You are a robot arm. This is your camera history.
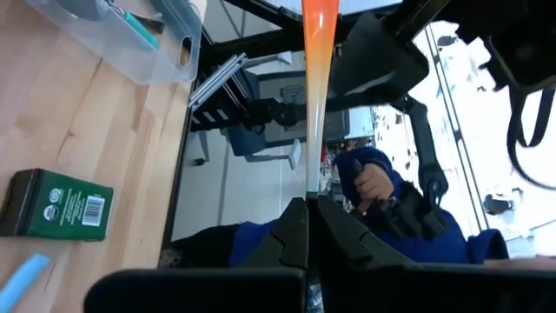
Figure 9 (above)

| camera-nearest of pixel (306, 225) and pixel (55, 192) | pixel (306, 225) |
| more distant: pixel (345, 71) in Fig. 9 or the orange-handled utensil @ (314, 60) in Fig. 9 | pixel (345, 71) in Fig. 9 |
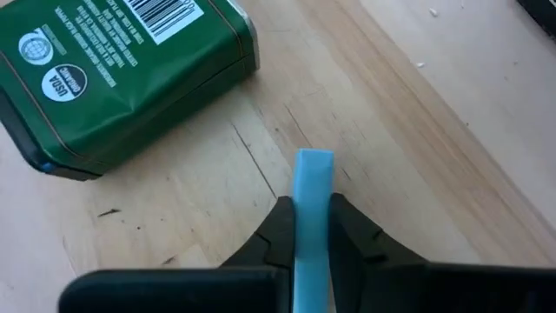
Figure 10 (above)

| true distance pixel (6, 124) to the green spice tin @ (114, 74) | 3.1 cm |
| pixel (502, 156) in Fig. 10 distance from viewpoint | 10.9 cm |
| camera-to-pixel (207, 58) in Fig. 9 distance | 56.5 cm |
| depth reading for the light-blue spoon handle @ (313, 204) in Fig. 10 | 9.3 cm |
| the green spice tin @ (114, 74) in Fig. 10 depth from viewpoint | 8.2 cm |
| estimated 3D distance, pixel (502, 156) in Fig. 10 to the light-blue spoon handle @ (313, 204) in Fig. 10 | 7.9 cm |
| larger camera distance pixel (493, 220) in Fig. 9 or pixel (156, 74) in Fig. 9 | pixel (493, 220) in Fig. 9 |
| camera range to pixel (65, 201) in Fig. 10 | 9.9 cm |
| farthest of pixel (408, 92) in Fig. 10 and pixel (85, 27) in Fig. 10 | pixel (408, 92) in Fig. 10 |
